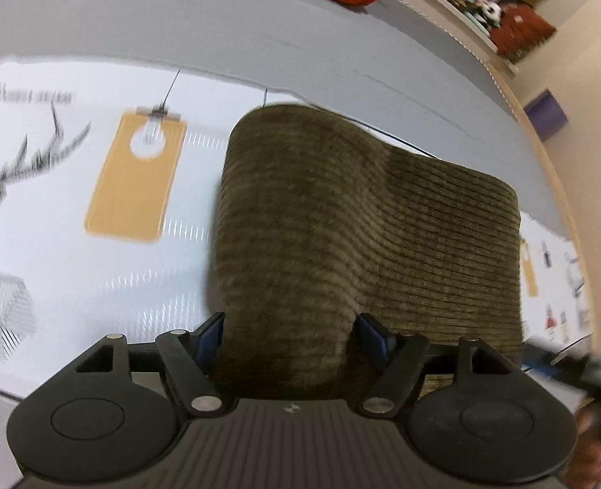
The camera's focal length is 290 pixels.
[request] What is the distance between the camera and pixel column 490, row 150 (centimetres)?
[reply] Maybe 59.4 cm.
[request] How far does the camera sit from pixel column 133, row 32 (centimetres)?
[reply] It's about 26.1 cm away.
[request] Less than 20 cm between the lens and pixel column 202, row 4?
[reply] no
[request] For this image, is pixel column 394, row 90 less than 100 cm away from the camera?
[reply] yes
[request] Estimate how far pixel column 202, row 4 lies from pixel column 394, row 90 in the physical scene. (Unit: centimetres)
[reply] Estimated: 36.7 cm.
[request] Estimate the real-world distance between pixel column 535, row 223 and pixel column 123, row 144. (Unit: centimetres)
[reply] Just about 88.6 cm.
[request] Can you tell how far pixel column 491, row 164 is from the camera (centimetres)?
[reply] Roughly 55.8 cm from the viewpoint.
[request] What's the depth of pixel column 123, row 144 in this frame (centimetres)?
[reply] 21.8 cm, roughly.
